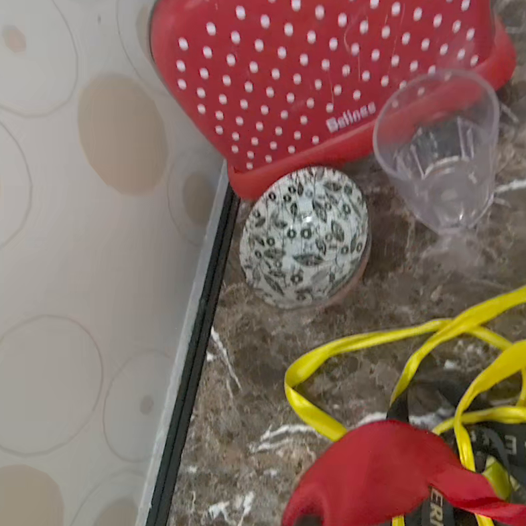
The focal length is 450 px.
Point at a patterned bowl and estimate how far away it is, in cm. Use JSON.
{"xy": [305, 238], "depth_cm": 40.9}
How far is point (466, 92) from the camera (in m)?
0.314
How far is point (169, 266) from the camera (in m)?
0.484
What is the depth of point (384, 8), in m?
0.310
